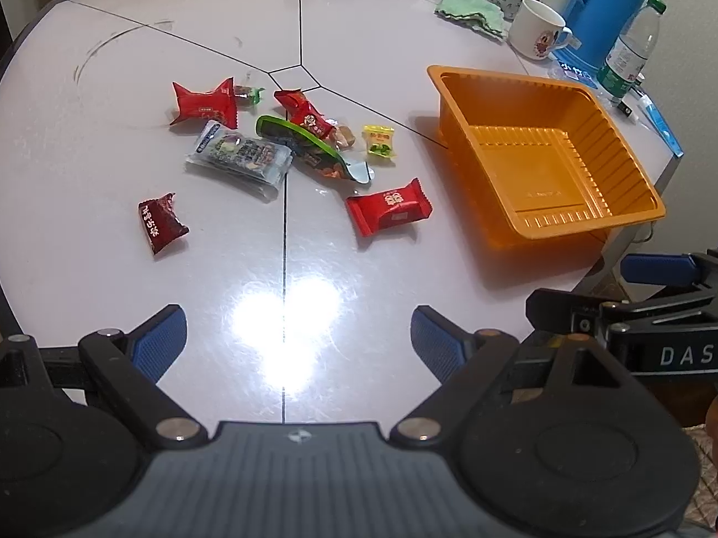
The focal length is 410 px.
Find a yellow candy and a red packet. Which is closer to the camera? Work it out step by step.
Yellow candy: pixel (379, 141), depth ≈ 39.6 cm
Red packet: pixel (388, 205), depth ≈ 33.6 cm
Depths: 33.6 < 39.6
Closer to the camera: red packet
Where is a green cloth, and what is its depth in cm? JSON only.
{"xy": [473, 11], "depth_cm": 59.9}
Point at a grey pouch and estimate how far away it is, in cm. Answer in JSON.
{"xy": [239, 157], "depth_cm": 34.9}
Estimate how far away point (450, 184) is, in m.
0.40
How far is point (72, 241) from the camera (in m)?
0.31
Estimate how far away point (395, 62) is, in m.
0.51
